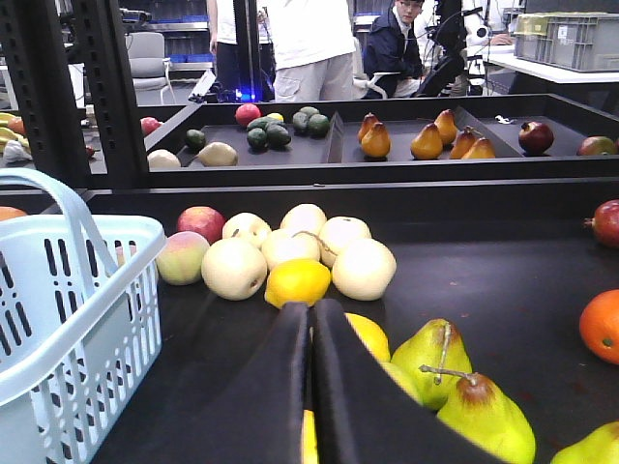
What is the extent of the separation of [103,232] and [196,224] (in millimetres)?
226

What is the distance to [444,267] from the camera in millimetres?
712

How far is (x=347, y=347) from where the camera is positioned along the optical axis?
0.093m

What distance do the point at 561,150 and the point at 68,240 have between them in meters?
1.162

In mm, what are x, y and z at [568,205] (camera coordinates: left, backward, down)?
(-453, -837, -18)

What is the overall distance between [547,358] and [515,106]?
125.0 cm

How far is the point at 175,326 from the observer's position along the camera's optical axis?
0.602 metres

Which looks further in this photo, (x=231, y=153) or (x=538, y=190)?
(x=231, y=153)

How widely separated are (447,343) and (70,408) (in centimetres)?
31.5

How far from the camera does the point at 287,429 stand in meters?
0.066

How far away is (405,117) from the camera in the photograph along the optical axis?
160.8 cm

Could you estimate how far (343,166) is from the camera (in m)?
0.946

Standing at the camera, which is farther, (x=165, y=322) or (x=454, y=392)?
(x=165, y=322)

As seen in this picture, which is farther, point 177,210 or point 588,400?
point 177,210

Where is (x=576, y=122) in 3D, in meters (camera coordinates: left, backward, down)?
(-0.771, -1.378, -0.268)

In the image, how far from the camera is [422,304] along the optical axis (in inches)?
24.59

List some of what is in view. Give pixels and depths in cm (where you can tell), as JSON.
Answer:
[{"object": "grey chair", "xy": [146, 57]}, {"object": "white table", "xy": [551, 71], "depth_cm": 215.9}]

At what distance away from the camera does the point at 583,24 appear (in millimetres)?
2002
